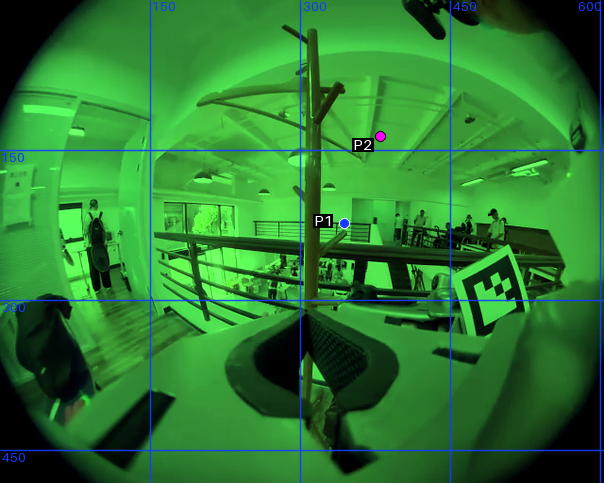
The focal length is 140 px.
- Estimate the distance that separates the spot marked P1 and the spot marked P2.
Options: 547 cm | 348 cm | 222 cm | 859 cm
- 348 cm
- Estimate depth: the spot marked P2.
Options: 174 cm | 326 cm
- 326 cm
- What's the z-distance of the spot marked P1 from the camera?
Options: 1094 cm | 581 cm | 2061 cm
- 581 cm
